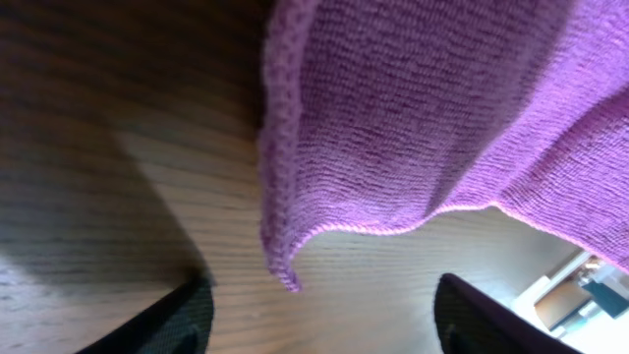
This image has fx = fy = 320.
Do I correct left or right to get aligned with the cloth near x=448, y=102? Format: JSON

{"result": "right"}

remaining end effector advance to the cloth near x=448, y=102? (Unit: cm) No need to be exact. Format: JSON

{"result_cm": 1}

